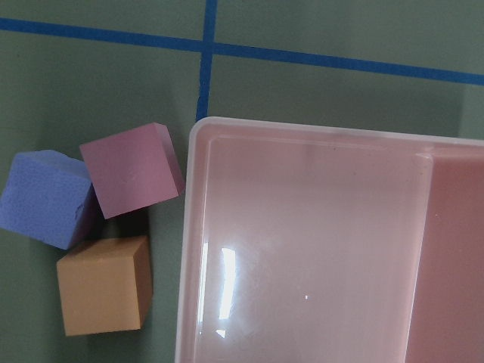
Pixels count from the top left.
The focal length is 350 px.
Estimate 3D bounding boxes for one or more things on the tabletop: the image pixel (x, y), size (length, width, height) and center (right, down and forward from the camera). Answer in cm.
1. orange cube: [105, 285], [6.4, 6.3, 5.7], [-11.4, 8.5, 30.5] cm

